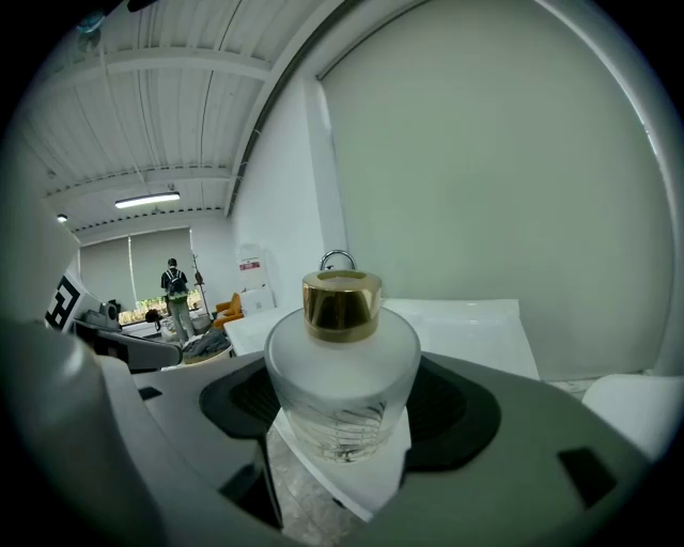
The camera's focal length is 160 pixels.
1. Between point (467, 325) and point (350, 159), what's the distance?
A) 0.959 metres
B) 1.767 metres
A) 0.959 metres
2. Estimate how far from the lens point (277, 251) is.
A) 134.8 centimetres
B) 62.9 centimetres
A) 134.8 centimetres
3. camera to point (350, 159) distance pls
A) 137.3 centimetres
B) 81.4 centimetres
B) 81.4 centimetres
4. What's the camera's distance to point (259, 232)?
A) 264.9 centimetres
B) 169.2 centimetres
B) 169.2 centimetres
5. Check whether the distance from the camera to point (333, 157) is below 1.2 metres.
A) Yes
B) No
A) Yes
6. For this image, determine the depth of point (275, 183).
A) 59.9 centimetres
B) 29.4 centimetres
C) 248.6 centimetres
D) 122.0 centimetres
D) 122.0 centimetres
